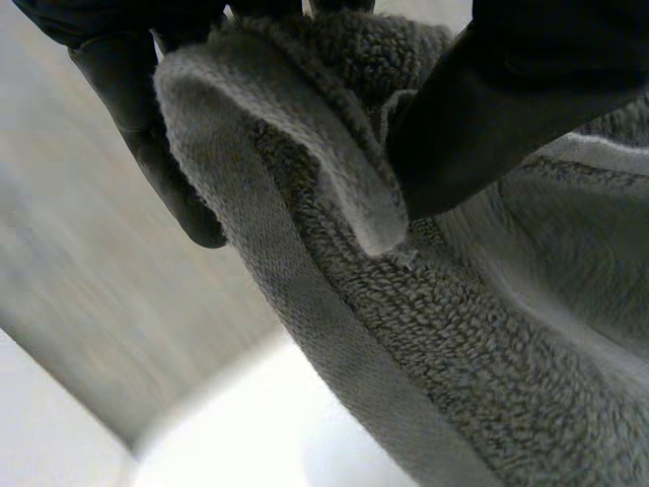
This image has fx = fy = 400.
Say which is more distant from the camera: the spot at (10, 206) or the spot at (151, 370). the spot at (151, 370)
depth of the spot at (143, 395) 23.4 in
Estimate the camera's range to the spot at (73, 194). 20.6 in
